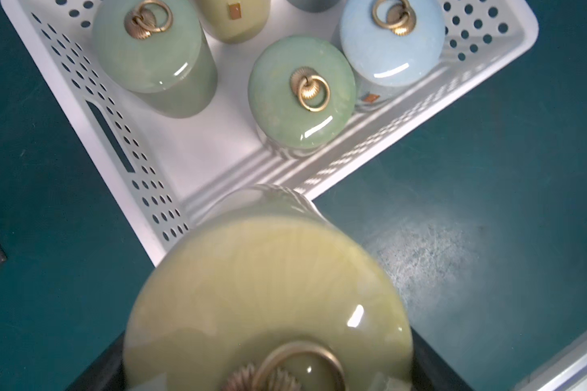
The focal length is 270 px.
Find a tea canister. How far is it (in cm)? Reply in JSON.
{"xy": [266, 285], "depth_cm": 6.3}
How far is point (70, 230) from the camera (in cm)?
27.2
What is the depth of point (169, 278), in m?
0.065
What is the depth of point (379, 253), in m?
0.281
